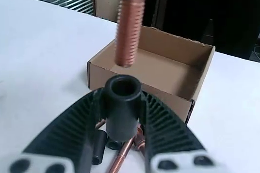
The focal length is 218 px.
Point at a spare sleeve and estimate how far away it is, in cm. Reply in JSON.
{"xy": [97, 152], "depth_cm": 23.5}
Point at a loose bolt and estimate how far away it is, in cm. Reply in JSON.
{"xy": [117, 165], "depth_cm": 23.3}
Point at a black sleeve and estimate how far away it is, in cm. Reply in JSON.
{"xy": [122, 118], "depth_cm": 12.3}
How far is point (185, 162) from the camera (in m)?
0.076
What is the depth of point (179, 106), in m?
0.276
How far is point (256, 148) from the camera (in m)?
0.273
